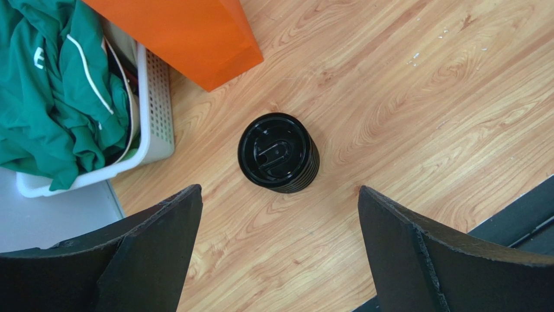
Prompt: The orange paper bag located at (x=195, y=31) to the left of the fingertips?
Response: yes

Prompt: Horizontally, is the white perforated plastic basket located at (x=156, y=147) to the left or right of the gripper in the frame?
Response: left

Prompt: which way does the orange paper bag located at (x=195, y=31) move in the image to get to the white perforated plastic basket located at (x=156, y=147), up or down?
Response: down

Prompt: If the gripper moves 320 mm forward, will its fingertips overshoot the white perforated plastic basket located at (x=156, y=147)?
Response: yes

